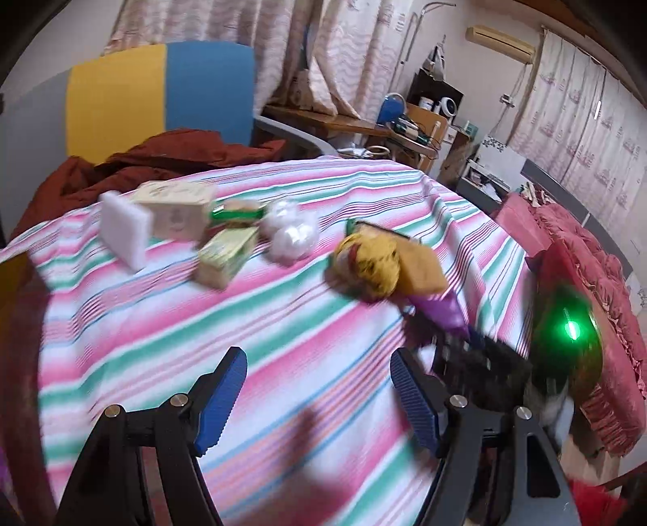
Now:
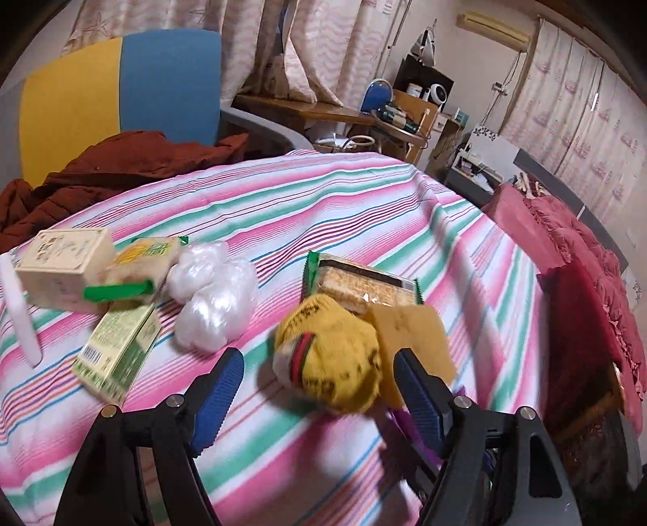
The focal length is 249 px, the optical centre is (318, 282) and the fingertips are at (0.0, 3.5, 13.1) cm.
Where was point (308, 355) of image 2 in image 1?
[358, 250]
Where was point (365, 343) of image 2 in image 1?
[391, 245]
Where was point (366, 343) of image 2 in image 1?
[391, 245]
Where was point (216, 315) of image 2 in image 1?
[300, 236]
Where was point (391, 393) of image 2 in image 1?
[407, 280]
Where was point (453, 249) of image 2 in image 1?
[448, 226]
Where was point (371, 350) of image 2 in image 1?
[394, 249]
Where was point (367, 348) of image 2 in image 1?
[392, 248]
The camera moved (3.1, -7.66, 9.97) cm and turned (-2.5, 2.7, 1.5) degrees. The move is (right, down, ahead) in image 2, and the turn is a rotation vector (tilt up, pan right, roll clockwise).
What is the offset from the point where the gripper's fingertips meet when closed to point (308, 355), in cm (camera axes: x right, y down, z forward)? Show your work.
Match in image 1: (358, 250)
Lens distortion: small
With the camera's turn undone = (358, 250) rotated by (2.5, -2.7, -1.5) degrees = (345, 238)
Shift in y = 238 - 355 = -117 px
Pixels from centre = 238 - 282 = -44 px
Depth = (focal length · move down - pixels from centre · move ahead) / shift = (249 · (-7.66) - (-44) · 9.97) / (-117) = (-1907.34 - (-438.68)) / (-117) = -1468.66 / (-117) = 12.6 cm
Right of the camera = (x - centre x) · depth / focal length = (308 - 318) · 12.6 / 249 = -0.5 cm
Down from the camera = (y - centre y) · depth / focal length = (355 - 282) · 12.6 / 249 = 3.7 cm
Offset = (right, down, depth) - fingertips = (-0.5, 3.7, 12.6) - (0.0, 3.5, 13.1) = (-0.5, 0.2, -0.5) cm
If I closed now, would that point be between the fingertips? yes
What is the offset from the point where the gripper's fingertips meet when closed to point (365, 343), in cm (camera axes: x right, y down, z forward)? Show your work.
Match in image 1: (391, 245)
Lens distortion: small
With the camera's turn undone = (391, 245) rotated by (2.5, -2.7, -1.5) degrees = (378, 233)
Shift in y = 233 - 343 = -110 px
Pixels from centre = 233 - 282 = -49 px
Depth = (focal length · move down - pixels from centre · move ahead) / shift = (249 · (-7.66) - (-49) · 9.97) / (-110) = (-1907.34 - (-488.53)) / (-110) = -1418.81 / (-110) = 12.9 cm
Right of the camera ≈ 2.6 cm
Down from the camera ≈ 3.3 cm
Offset = (right, down, depth) - fingertips = (2.6, 3.3, 12.9) - (0.0, 3.5, 13.1) = (2.6, -0.2, -0.2) cm
If I closed now, would that point be between the fingertips? maybe
